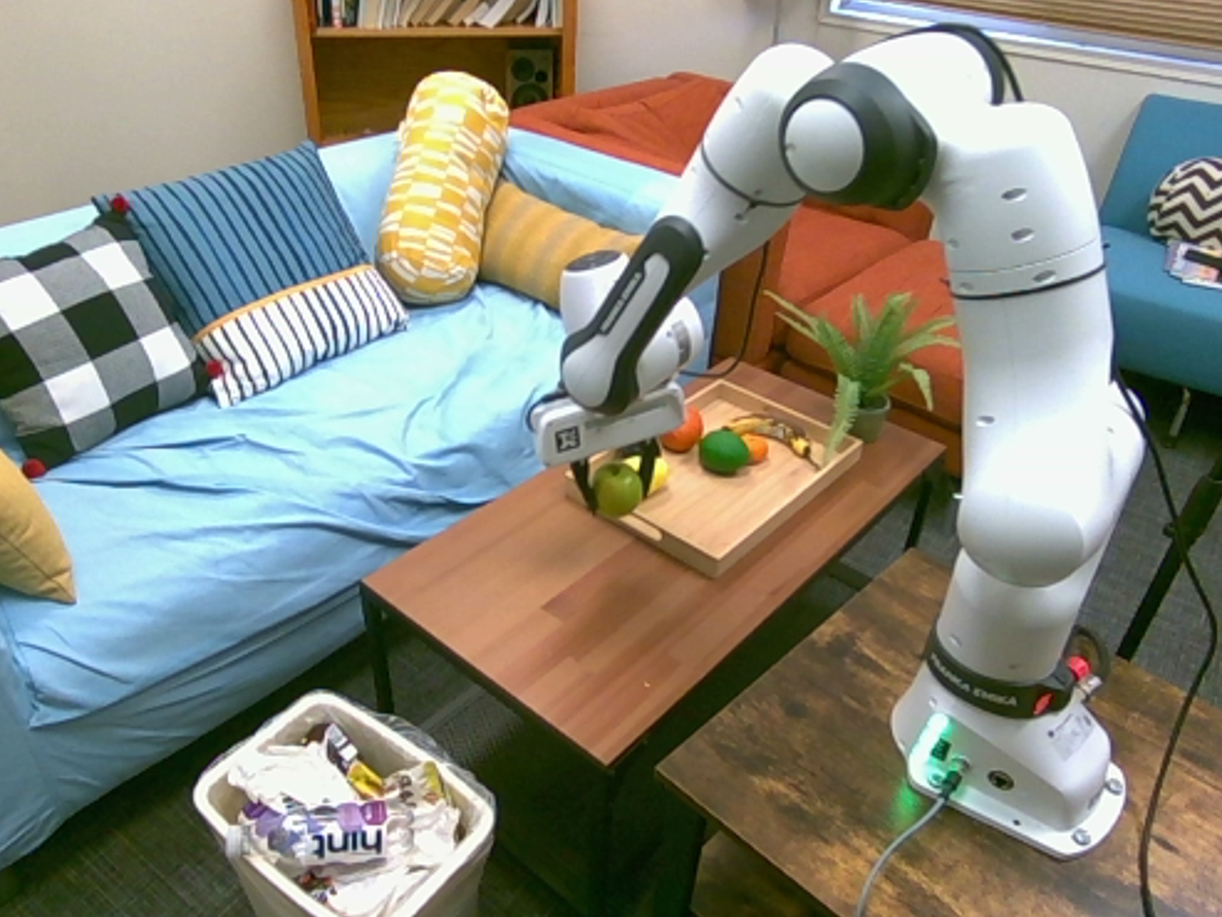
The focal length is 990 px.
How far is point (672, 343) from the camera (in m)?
1.073
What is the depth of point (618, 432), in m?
1.245
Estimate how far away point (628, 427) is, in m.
1.246
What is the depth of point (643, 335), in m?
0.985
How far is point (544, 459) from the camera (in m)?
1.228
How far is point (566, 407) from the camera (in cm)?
121.5
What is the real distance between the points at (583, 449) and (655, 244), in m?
0.364
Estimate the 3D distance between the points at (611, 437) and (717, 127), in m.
0.453
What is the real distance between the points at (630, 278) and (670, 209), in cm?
7.6
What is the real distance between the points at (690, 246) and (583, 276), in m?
0.214
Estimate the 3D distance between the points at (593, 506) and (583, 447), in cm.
9.9
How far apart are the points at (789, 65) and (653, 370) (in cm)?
33.8
